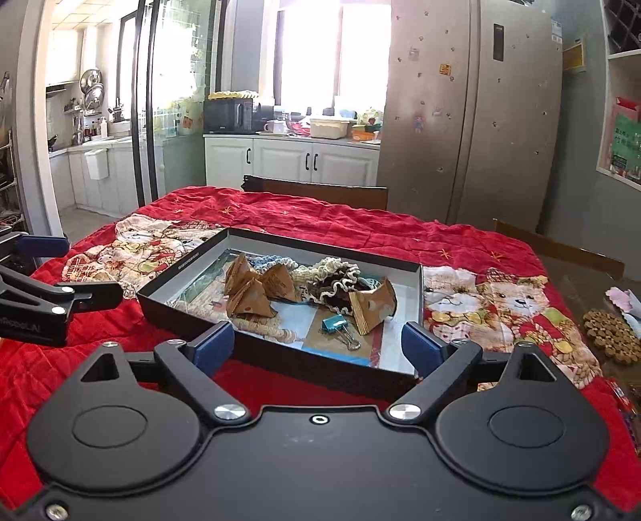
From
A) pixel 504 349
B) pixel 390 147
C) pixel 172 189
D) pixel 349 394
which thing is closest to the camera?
pixel 349 394

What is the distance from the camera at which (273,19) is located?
1924mm

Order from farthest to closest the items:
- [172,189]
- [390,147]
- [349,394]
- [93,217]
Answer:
[93,217], [172,189], [390,147], [349,394]

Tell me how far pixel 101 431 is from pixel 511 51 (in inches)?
65.54

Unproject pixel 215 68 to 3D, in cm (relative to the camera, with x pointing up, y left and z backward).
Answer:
(156.8, 88.2, -208.8)

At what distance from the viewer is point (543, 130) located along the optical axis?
1069 millimetres

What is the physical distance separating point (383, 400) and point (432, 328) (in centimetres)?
13.2

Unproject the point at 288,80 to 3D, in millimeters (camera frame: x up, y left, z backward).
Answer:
(1430, 251, -2182)

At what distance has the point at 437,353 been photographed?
0.316 ft

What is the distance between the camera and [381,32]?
5.771 feet

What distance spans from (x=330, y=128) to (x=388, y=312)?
1.79m

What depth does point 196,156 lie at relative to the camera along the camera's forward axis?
223.1 cm

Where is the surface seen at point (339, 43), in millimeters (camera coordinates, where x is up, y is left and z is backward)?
(1629, -161, -1906)

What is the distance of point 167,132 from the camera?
189.6 cm

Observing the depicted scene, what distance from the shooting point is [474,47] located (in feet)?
3.36

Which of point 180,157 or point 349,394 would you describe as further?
point 180,157

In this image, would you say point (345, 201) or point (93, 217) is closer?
point (345, 201)

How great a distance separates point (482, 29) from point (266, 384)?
1612mm

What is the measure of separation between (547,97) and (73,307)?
171.9 cm

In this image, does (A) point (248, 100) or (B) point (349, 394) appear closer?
(B) point (349, 394)

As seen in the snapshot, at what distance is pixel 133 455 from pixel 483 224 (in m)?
1.60

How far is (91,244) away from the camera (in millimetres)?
472

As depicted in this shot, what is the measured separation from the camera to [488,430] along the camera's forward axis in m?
0.04
